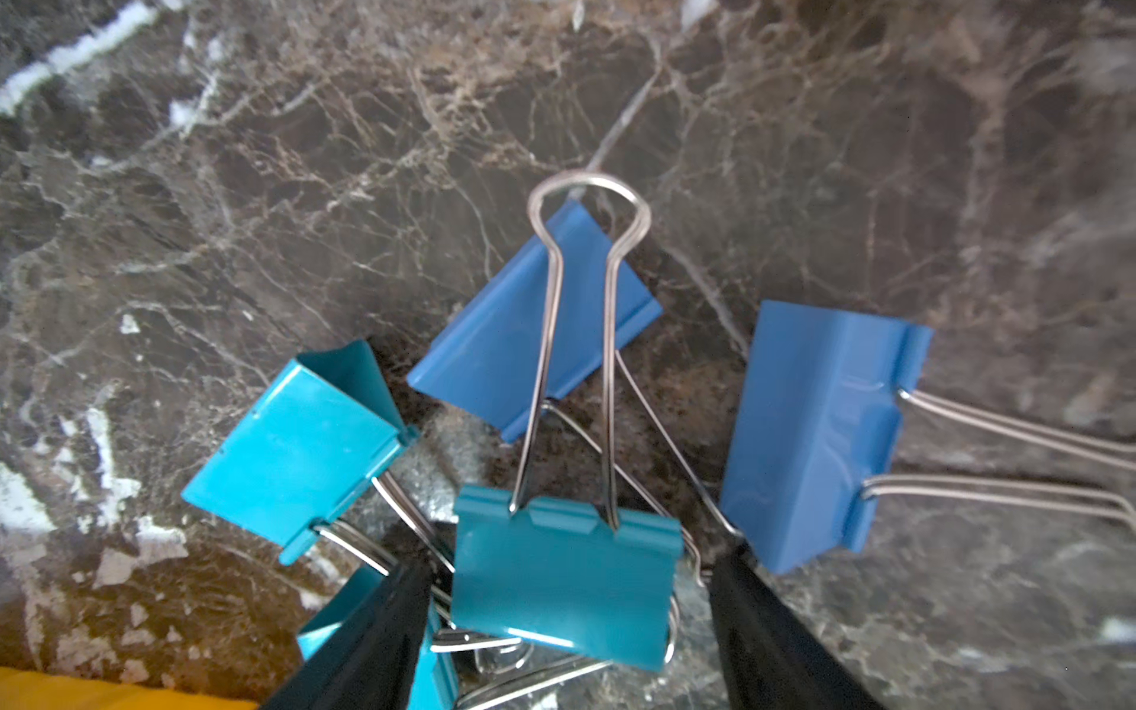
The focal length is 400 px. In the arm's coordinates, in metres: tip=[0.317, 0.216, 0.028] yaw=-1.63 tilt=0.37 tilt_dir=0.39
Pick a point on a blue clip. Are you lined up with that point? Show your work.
Blue clip: pixel (818, 425)
Going straight down, the gripper lands at: (565, 583)
Gap right in the picture ≈ 0.050 m
Gap up in the picture ≈ 0.042 m
Picture right, in the arm's axes = (cos(yaw), sin(yaw)) = (cos(-1.63), sin(-1.63)) = (-0.059, -0.998)
Picture up, in the arm's axes = (-sin(yaw), cos(yaw)) = (0.998, -0.059)
Move = gap right × picture right + gap up × picture up = 0.050 × (-0.059, -0.998) + 0.042 × (0.998, -0.059) = (0.039, -0.052) m
Goal = tip + move = (0.317, 0.216) + (0.039, -0.052) = (0.356, 0.164) m
Length of the move = √(0.039² + (-0.052)²) = 0.065 m
Lined up (within 0.02 m)? 0.065 ≥ 0.02, so no
